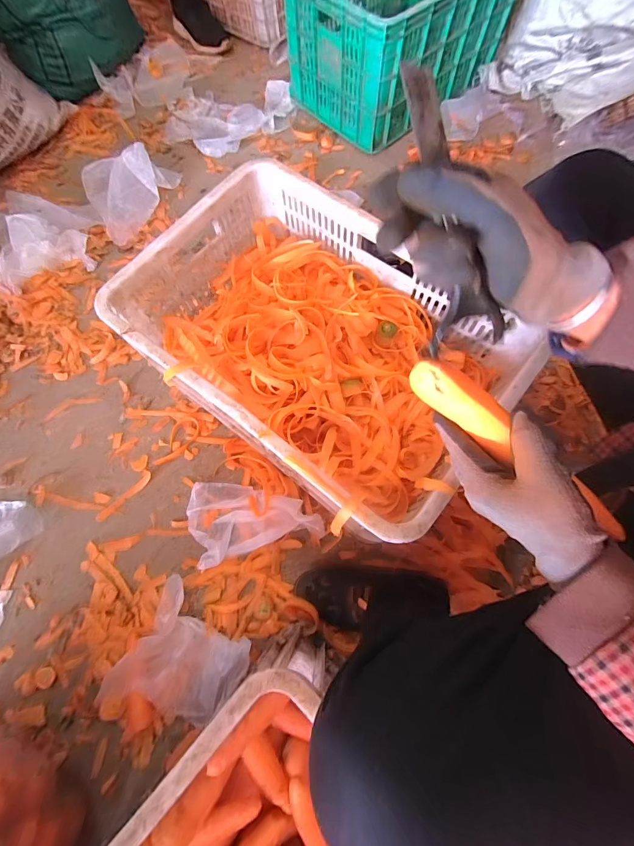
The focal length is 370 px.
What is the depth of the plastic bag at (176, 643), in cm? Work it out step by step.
Endpoints: (182, 581), (101, 708)
Real span: about 23.1 cm
Span in pixels = sqrt((182 - 101)^2 + (708 - 581)^2) = 151 px
Depth = focal length * real span / span in pixels = 370 * 23.1 / 151 = 56.6 cm
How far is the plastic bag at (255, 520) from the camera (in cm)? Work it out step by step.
Endpoints: (197, 564), (325, 528)
Real span: about 22.7 cm
Span in pixels = sqrt((325 - 197)^2 + (564 - 528)^2) = 133 px
Depth = focal length * real span / span in pixels = 370 * 22.7 / 133 = 63.2 cm
